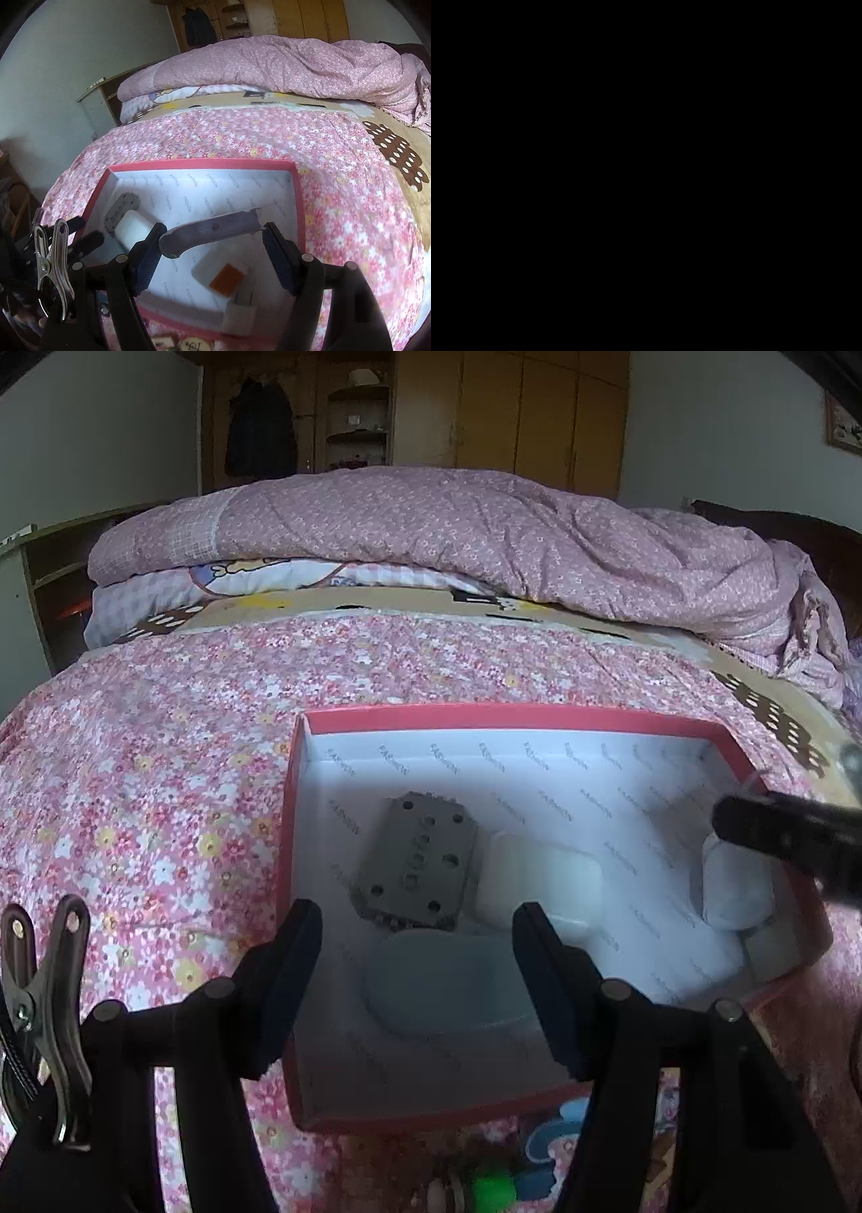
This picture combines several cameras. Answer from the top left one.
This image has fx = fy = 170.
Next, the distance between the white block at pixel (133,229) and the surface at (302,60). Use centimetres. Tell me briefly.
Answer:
Straight line: 66.4 cm.
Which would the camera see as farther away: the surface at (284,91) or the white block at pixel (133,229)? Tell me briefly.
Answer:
Farther: the surface at (284,91)
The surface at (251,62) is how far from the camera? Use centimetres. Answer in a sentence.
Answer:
It's about 48.1 cm away.
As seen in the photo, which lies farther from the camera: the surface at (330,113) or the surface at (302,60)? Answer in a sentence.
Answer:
The farther one is the surface at (302,60).
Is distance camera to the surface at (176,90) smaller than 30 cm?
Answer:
No
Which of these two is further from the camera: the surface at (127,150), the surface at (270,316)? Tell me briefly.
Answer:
The surface at (127,150), I'd say.
